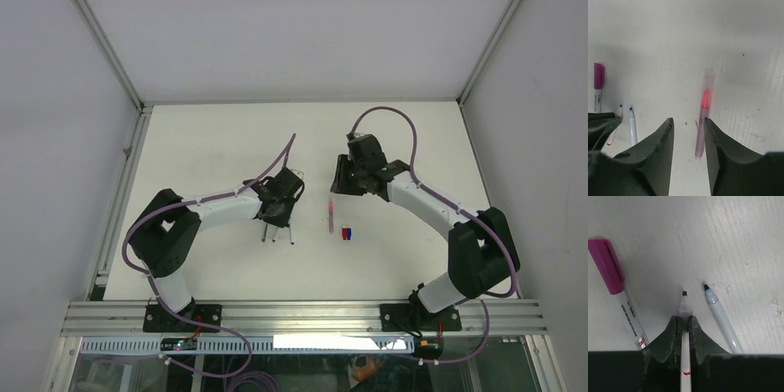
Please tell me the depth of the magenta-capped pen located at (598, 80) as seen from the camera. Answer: 286 mm.
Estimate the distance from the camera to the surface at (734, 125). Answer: 228 mm.
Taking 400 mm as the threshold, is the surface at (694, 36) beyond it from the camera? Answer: No.
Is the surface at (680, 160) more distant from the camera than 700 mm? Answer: No.
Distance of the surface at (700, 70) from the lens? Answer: 227 mm.
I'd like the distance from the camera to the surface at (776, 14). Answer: 181 mm.
